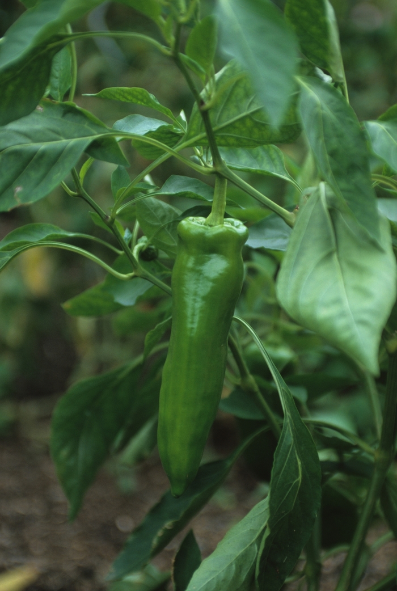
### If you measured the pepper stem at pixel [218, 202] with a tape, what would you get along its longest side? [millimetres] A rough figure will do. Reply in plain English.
Approximately 28 mm.

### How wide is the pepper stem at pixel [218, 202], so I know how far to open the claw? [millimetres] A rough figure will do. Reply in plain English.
7 mm wide.

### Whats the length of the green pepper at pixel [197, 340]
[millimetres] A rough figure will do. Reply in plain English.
Roughly 153 mm at its longest.

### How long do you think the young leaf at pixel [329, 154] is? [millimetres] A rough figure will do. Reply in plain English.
88 mm.

